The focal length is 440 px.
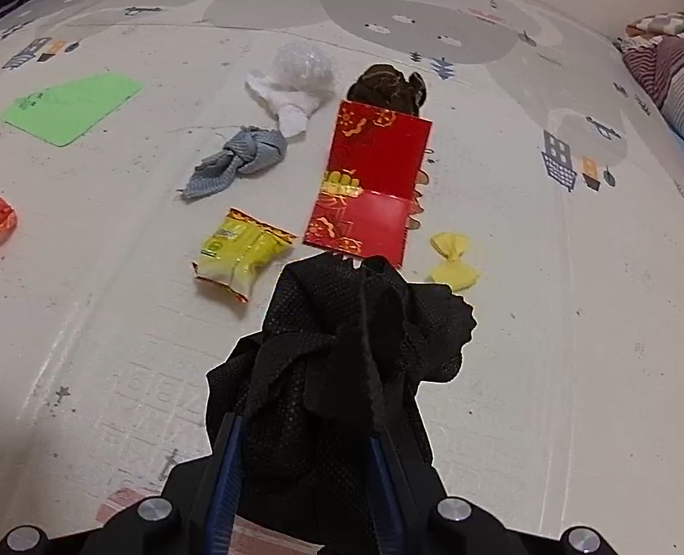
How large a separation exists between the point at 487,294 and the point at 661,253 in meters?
0.31

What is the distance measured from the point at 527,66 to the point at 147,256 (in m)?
0.72

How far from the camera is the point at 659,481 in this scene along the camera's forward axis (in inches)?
11.78

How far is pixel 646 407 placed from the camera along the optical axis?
340mm

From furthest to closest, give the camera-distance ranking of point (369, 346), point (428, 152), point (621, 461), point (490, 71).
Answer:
point (490, 71)
point (428, 152)
point (621, 461)
point (369, 346)

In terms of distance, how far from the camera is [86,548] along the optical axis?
6.2cm

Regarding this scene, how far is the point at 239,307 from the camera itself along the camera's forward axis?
333 millimetres

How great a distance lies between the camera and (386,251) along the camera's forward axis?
37.9cm

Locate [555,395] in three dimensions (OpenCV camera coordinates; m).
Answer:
(0.182, 0.095, 0.333)

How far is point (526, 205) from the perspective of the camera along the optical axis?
45.2 cm

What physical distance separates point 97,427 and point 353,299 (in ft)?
0.78

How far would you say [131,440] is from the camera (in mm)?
262

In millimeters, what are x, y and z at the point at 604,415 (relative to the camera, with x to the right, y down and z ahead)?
(236, 116, 329)

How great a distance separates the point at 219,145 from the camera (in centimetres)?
43.0

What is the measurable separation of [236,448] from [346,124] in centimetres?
35.2

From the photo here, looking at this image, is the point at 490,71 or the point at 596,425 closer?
the point at 596,425

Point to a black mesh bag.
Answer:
[340, 359]
